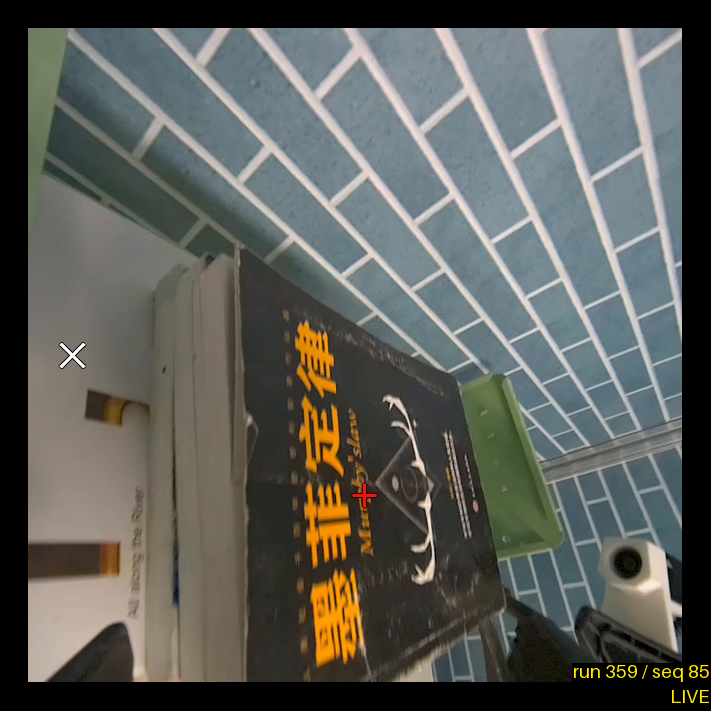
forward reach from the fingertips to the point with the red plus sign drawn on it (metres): 0.08
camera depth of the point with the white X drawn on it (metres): 0.15
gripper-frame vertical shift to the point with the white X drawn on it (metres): 0.03 up
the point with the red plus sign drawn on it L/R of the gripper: right
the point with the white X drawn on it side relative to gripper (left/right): left
